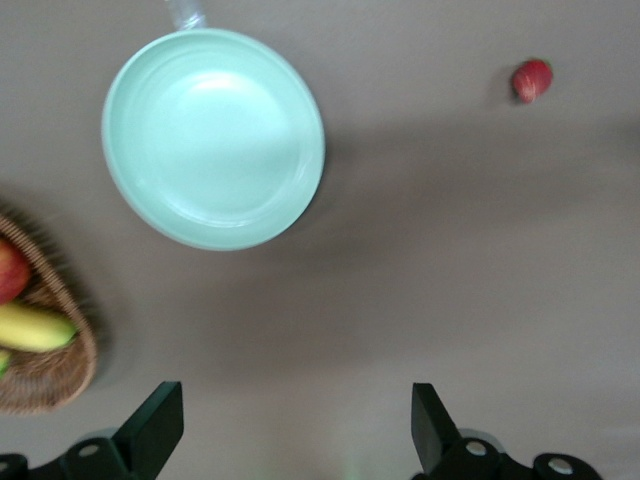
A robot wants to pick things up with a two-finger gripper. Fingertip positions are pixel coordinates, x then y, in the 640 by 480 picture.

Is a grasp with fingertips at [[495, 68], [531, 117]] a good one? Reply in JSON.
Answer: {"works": false, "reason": "slips"}

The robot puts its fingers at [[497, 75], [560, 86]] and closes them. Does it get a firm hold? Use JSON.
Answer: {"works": true}

